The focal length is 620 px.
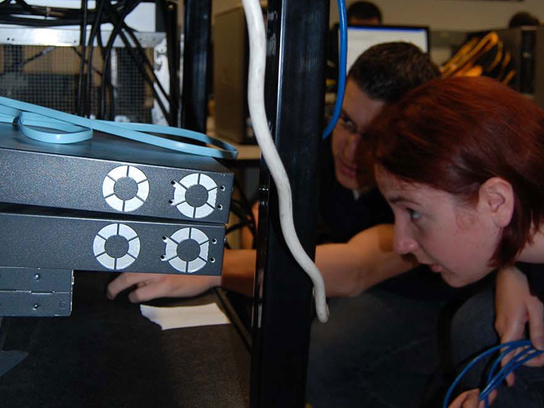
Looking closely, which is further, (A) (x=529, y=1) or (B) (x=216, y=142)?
(A) (x=529, y=1)

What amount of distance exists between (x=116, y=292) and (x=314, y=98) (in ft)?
1.48

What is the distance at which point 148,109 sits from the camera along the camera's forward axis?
1043 millimetres

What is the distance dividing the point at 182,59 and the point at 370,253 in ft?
1.82

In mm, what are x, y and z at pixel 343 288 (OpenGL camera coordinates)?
(142, -168, -1237)

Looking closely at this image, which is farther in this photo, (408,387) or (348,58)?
(348,58)

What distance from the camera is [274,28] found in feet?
1.40

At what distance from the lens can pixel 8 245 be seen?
0.46 m

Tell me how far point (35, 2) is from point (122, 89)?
18 centimetres

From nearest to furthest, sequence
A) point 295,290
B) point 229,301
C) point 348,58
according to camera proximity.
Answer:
point 295,290
point 229,301
point 348,58

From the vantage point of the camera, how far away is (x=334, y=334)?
142 cm

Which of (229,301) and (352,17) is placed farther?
(352,17)

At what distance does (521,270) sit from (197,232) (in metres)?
0.81

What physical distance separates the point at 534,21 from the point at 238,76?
238 cm

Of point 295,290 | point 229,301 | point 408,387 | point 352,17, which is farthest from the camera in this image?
point 352,17

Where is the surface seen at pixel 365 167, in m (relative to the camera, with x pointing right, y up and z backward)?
(0.21, 0.08, -1.43)

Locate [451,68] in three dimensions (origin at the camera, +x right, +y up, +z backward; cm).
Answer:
(72, 54, -250)

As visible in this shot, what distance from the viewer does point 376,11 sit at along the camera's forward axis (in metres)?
3.43

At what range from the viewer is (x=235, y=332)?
0.68 meters

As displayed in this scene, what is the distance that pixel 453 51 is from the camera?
286cm

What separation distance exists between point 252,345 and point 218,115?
191 centimetres

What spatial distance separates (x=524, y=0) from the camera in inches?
179

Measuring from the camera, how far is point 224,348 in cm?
63
